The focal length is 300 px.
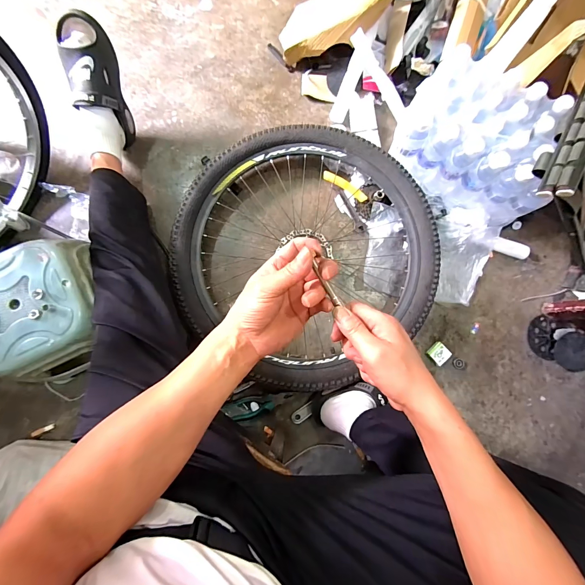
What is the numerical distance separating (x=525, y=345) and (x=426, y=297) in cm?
34.1

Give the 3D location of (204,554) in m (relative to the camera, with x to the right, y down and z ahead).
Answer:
(-0.077, 0.227, 0.261)

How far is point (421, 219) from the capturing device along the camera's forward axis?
744 mm

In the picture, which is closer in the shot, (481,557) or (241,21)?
(481,557)

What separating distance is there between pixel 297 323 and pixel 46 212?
0.827 meters

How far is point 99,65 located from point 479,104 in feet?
2.778

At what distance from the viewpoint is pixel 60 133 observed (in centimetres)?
81.3

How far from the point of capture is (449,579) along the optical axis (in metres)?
0.311

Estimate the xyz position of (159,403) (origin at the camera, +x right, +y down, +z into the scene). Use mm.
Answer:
(-132, 110, 300)

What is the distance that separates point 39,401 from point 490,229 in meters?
1.204

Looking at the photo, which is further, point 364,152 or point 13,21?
point 13,21

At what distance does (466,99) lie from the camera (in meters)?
0.678

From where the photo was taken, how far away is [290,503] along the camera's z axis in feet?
1.231

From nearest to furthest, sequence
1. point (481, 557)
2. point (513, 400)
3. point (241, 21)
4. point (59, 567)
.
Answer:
point (59, 567) → point (481, 557) → point (513, 400) → point (241, 21)

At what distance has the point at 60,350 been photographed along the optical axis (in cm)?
56.5

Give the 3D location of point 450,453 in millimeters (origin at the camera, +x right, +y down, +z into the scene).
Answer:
(146, 149, 279)

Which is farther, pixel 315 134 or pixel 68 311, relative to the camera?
pixel 315 134

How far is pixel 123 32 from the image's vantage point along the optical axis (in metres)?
0.868

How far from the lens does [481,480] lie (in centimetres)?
27.1

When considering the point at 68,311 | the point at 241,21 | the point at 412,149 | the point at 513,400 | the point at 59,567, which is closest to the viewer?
the point at 59,567

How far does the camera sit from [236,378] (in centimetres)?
33.7

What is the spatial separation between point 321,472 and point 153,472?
57.6cm

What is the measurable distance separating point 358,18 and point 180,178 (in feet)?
1.965
